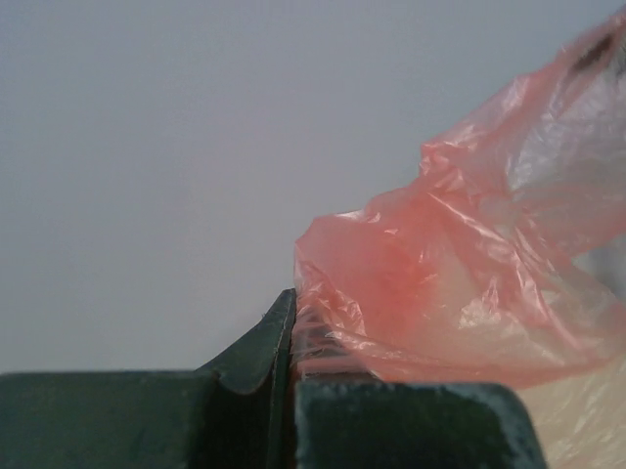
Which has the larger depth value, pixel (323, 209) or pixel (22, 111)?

I think pixel (323, 209).

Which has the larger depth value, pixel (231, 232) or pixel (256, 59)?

I think pixel (231, 232).

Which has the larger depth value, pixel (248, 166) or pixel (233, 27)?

I think pixel (248, 166).

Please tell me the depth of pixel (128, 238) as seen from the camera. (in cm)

The camera is 33.5cm from pixel (128, 238).

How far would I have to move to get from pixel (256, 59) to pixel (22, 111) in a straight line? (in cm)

I get 16.1cm.

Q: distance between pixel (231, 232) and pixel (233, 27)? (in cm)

They're about 18.8cm apart.

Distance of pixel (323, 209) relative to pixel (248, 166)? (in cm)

Close to 11.3cm.

